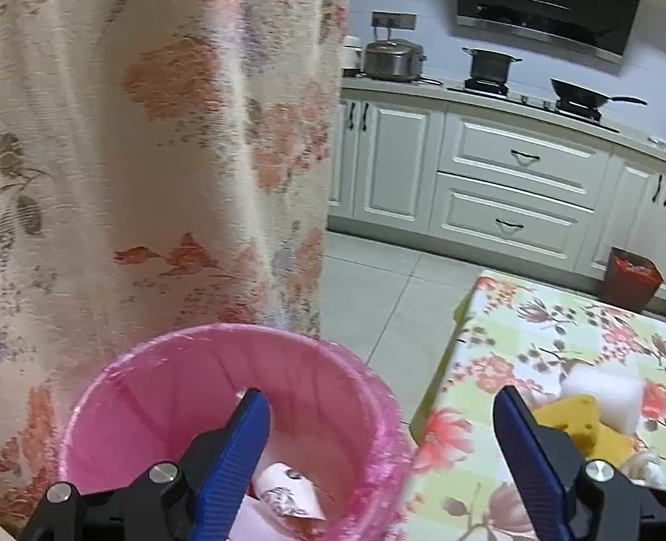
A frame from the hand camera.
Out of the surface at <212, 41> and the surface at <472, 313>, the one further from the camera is the surface at <472, 313>.
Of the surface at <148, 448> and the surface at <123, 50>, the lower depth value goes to the surface at <123, 50>.
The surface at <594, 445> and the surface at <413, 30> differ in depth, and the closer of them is the surface at <594, 445>.
